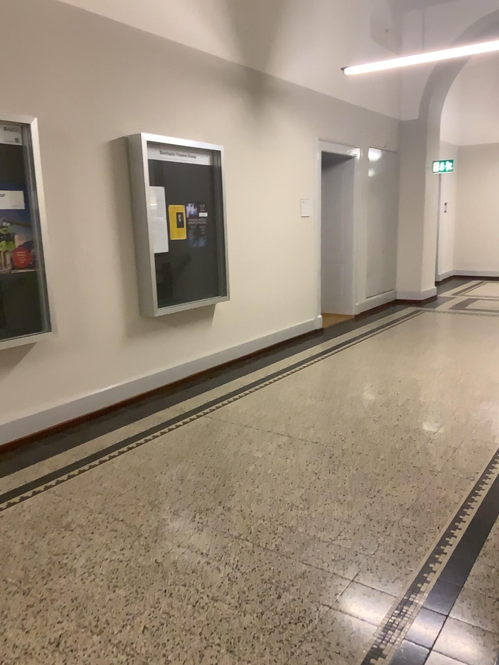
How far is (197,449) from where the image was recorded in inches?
146

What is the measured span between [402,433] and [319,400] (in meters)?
0.91

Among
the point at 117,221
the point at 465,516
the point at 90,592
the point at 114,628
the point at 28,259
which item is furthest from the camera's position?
the point at 117,221

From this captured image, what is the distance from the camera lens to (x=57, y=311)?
13.3ft

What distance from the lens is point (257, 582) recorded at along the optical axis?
7.65 feet

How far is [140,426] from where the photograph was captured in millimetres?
4137

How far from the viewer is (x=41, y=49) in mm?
3777

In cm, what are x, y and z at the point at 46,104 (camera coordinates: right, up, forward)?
(-140, 154, 385)

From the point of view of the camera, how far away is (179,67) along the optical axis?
4.91 meters

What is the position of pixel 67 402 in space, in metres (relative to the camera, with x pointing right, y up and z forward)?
(-1.35, -0.58, 4.13)

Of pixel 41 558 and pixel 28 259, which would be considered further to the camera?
pixel 28 259

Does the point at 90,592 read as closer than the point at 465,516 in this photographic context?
Yes

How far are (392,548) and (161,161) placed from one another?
12.1ft

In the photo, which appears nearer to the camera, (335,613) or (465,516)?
(335,613)

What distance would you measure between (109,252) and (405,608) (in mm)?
3341

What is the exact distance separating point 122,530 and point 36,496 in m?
0.67

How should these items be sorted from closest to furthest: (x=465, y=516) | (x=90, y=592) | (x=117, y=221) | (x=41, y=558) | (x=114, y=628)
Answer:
(x=114, y=628) → (x=90, y=592) → (x=41, y=558) → (x=465, y=516) → (x=117, y=221)

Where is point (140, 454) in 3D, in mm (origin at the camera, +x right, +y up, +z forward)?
(-709, -850, 3635)

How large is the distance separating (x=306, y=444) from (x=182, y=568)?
1509 millimetres

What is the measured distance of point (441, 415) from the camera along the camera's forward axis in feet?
13.8

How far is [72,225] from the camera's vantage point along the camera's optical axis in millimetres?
4125

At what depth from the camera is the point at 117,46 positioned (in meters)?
4.32

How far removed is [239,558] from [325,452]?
126 centimetres
